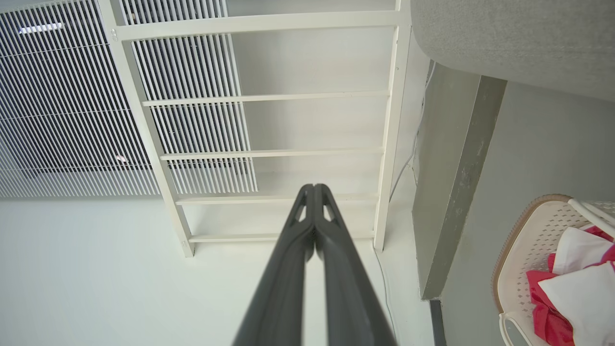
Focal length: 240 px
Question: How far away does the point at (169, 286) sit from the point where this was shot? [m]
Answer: 1.021 m, roughly.

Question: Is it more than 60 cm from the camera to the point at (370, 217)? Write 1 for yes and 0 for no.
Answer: 1

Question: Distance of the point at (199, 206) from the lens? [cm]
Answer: The depth is 110.2 cm.

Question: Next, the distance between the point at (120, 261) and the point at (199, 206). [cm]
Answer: It comes to 45.5 cm.

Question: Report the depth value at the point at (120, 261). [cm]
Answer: About 107.1 cm from the camera.

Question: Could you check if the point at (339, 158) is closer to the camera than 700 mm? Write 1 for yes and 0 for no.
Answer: 0

